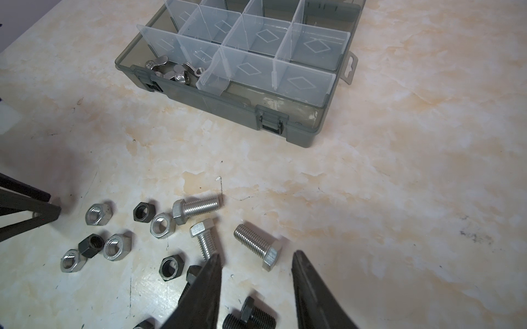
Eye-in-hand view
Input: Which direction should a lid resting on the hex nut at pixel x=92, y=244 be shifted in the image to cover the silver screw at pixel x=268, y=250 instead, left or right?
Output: right
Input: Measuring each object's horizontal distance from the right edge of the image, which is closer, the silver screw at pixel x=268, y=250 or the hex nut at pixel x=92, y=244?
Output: the silver screw
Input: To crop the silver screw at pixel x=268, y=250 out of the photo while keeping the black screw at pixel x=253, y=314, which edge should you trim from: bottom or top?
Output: top
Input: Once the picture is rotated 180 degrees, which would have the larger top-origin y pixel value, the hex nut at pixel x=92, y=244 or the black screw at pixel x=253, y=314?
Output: the hex nut
